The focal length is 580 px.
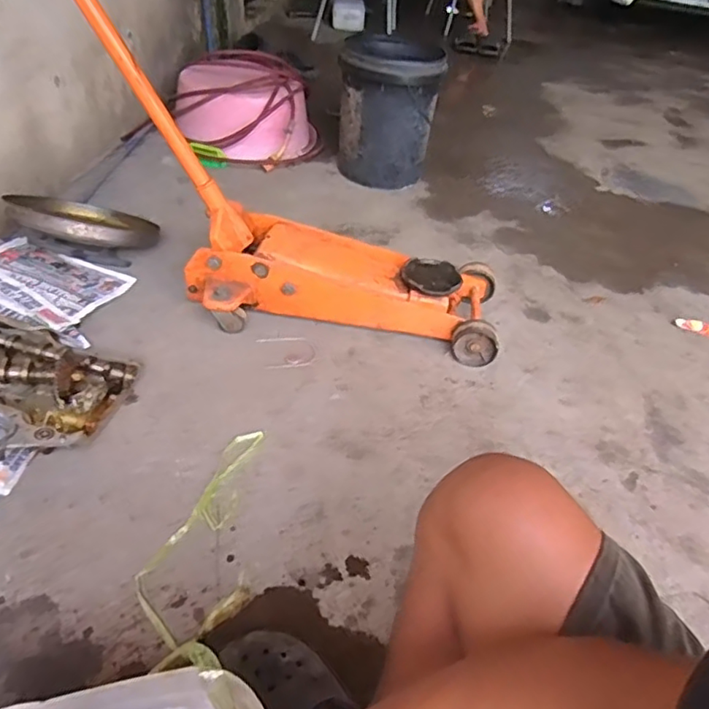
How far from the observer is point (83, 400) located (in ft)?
3.223

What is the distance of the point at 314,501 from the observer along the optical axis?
93.5 cm

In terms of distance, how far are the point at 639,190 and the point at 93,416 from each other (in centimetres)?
199.0

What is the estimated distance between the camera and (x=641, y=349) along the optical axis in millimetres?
1327

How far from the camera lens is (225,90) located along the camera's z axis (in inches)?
67.94

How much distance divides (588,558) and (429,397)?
0.750 meters

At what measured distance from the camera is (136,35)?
176.0cm

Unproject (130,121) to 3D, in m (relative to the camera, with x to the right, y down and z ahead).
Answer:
(-0.696, -0.725, 1.804)

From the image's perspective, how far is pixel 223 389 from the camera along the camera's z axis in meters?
1.106

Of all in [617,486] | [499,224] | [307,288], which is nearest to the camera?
[617,486]

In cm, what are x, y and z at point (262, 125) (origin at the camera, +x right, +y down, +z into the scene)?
(-28.4, -70.6, 178.1)

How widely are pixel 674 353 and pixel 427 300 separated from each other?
1.986ft

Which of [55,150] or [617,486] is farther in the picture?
[55,150]

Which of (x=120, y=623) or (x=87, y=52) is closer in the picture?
(x=120, y=623)

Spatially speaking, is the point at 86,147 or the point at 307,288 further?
the point at 86,147

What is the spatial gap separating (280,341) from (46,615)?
2.046 ft

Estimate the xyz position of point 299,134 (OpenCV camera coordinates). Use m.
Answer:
(-0.176, -0.709, 1.858)

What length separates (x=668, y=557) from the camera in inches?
37.52

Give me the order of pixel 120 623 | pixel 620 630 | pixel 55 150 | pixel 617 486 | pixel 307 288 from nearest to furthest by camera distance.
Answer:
pixel 620 630 < pixel 120 623 < pixel 617 486 < pixel 307 288 < pixel 55 150

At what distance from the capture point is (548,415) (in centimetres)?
114.5

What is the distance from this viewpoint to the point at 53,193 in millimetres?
1486

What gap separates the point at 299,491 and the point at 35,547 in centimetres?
37.8

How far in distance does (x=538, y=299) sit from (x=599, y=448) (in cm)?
50.8
